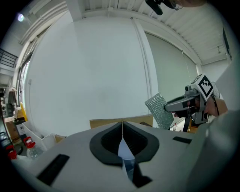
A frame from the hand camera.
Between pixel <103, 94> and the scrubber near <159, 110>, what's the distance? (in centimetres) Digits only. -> 42.1
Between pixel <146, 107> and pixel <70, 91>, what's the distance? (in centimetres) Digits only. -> 75.3
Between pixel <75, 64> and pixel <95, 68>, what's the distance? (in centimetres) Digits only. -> 22.2
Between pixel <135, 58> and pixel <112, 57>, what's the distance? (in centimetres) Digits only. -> 25.0
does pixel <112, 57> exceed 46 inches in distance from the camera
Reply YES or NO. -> NO.
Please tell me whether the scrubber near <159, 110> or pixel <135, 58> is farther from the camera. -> pixel <135, 58>
